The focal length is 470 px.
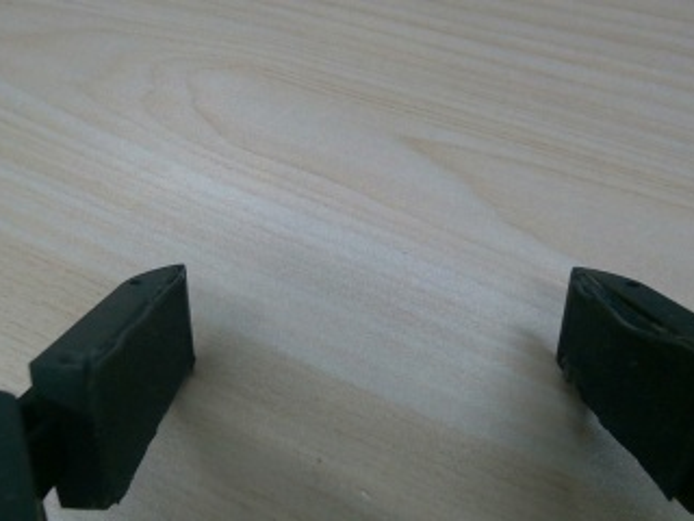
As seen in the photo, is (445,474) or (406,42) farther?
(406,42)

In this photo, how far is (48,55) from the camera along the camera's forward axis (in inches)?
6.05

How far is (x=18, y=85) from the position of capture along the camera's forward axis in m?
0.147

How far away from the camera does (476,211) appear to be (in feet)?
0.419

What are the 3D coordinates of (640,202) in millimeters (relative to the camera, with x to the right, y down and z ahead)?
(80, -16, 130)

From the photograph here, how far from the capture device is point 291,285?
0.382ft

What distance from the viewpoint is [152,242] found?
121 millimetres

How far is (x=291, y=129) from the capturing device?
14.0 cm

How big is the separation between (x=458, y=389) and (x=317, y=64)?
0.361 ft

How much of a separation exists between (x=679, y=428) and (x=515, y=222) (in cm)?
7.0

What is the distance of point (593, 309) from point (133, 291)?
7.6 centimetres

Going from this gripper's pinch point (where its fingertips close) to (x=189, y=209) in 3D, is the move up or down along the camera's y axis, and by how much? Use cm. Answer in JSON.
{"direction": "up", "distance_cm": 2.0}

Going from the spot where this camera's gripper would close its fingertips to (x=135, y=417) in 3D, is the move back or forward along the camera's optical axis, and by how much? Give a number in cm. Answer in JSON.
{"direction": "back", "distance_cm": 4.4}

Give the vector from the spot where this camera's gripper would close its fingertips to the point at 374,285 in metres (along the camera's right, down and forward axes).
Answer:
(0.001, 0.000, 0.004)

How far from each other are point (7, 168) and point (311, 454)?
11.7 centimetres

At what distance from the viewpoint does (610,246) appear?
124mm

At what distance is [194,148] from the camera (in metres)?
0.136

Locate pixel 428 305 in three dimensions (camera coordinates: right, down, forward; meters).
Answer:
(0.020, 0.011, 0.115)

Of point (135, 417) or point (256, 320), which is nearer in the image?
point (135, 417)

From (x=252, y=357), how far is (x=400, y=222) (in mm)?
51

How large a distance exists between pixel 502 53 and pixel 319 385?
0.407ft

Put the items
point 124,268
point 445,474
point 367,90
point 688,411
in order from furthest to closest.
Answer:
point 367,90, point 124,268, point 445,474, point 688,411

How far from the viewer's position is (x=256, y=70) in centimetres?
15.2

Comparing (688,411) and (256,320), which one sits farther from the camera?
(256,320)

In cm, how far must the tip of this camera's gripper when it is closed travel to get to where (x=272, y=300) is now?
2.4

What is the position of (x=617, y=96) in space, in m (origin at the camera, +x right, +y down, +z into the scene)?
(0.084, -0.051, 0.149)

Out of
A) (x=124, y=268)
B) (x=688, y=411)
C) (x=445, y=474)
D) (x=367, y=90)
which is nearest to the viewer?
(x=688, y=411)
